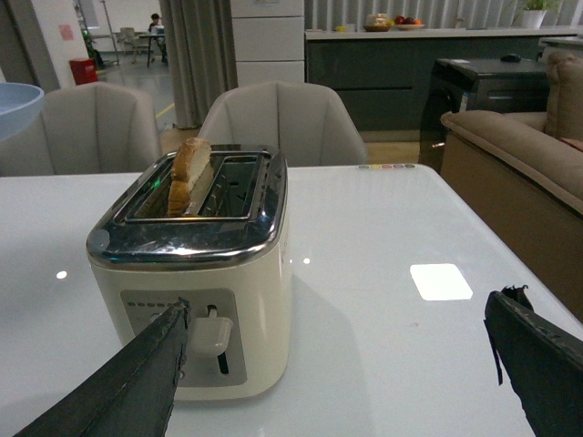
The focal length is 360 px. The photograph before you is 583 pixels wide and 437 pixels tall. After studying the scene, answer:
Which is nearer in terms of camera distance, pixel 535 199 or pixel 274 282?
pixel 274 282

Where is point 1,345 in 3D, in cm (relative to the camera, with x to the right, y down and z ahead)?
(-34.6, 14.6, 42.8)

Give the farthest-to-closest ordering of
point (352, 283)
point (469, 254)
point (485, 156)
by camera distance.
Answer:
point (485, 156) > point (469, 254) > point (352, 283)

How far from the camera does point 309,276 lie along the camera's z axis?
525mm

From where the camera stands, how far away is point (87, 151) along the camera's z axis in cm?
107.1

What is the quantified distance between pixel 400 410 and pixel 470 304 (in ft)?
0.63

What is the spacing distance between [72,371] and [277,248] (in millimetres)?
296

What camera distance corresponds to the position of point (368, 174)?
835 mm

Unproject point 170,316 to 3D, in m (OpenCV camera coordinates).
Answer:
(-0.030, 0.023, 0.089)

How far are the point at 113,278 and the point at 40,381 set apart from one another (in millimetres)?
236

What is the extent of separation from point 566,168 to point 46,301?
126.9cm

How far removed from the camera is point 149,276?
0.25 metres

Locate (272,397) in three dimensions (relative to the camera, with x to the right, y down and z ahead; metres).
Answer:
(-0.019, 0.175, 0.361)

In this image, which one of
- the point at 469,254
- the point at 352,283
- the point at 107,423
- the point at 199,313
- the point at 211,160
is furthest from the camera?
the point at 469,254

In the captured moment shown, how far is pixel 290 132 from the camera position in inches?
40.68

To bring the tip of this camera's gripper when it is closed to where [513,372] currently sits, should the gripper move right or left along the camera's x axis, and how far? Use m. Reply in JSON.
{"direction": "right", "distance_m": 0.047}

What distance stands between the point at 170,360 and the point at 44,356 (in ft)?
1.42

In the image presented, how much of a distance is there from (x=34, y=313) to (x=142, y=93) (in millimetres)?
754

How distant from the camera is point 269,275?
27.8 cm

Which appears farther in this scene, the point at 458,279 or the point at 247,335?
the point at 458,279

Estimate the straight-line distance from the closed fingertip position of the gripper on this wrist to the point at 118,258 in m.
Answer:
0.20

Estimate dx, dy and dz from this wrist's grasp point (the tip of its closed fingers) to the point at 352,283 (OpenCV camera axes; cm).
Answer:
(7.6, 6.3, 41.0)

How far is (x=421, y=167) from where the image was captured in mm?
861

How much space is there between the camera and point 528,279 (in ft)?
1.67

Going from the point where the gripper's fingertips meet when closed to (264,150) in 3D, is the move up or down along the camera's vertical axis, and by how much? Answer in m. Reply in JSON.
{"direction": "up", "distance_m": 0.108}

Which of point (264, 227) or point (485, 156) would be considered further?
point (485, 156)

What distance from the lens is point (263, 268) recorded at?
0.27 meters
